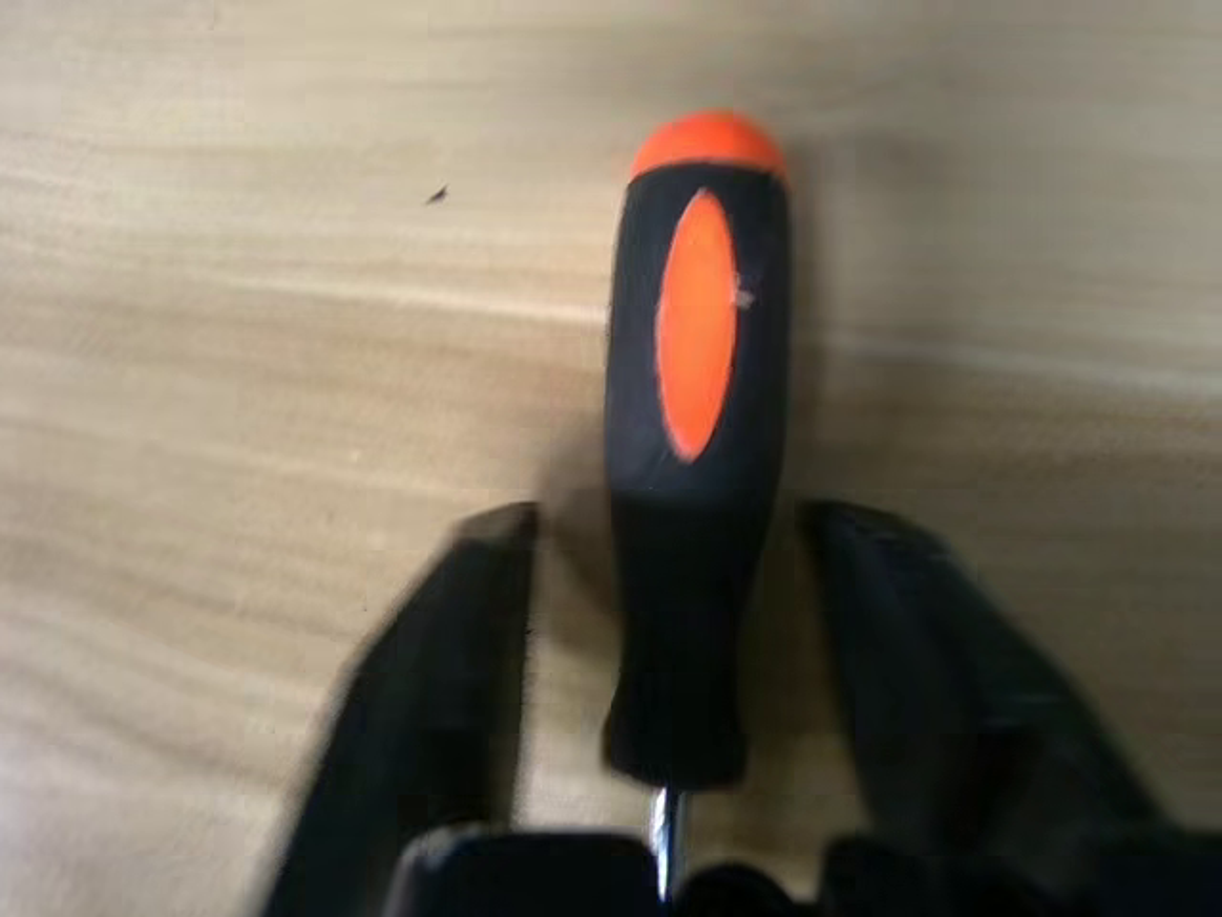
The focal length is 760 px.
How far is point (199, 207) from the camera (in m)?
0.139
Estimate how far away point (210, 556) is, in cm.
12.6
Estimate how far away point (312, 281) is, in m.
0.133
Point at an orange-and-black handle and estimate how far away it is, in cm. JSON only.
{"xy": [695, 440], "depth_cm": 9.6}
